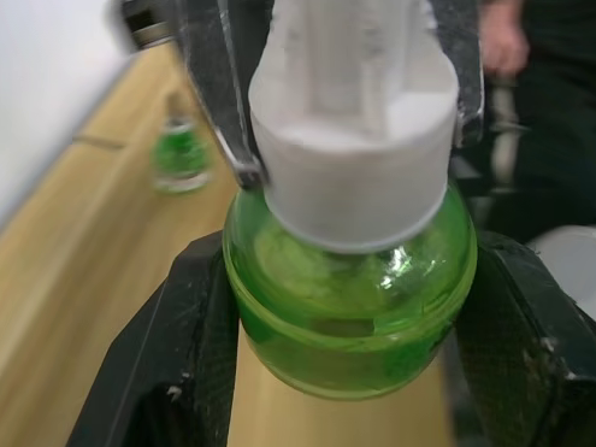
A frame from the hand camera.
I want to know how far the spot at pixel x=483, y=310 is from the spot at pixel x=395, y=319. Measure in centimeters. 1.7 cm
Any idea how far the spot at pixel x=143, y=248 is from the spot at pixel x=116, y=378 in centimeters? 29.0 cm
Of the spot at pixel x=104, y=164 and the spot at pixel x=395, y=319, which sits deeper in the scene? the spot at pixel x=104, y=164
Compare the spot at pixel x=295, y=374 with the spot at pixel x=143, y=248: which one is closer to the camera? the spot at pixel x=295, y=374
